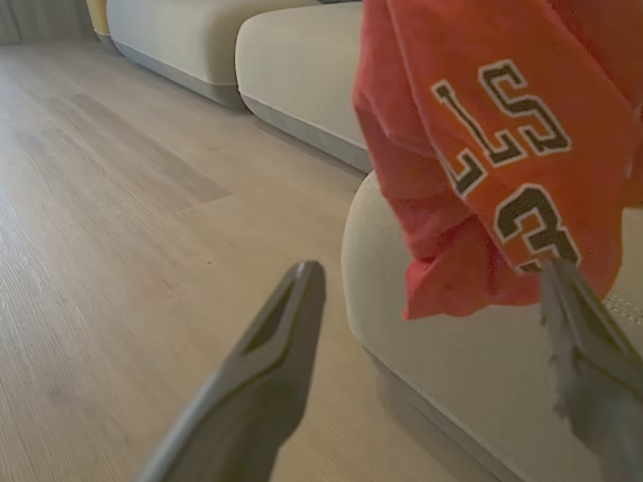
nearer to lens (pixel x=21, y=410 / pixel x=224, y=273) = pixel x=21, y=410
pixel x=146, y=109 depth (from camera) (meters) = 2.07
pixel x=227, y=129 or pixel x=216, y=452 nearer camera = pixel x=216, y=452
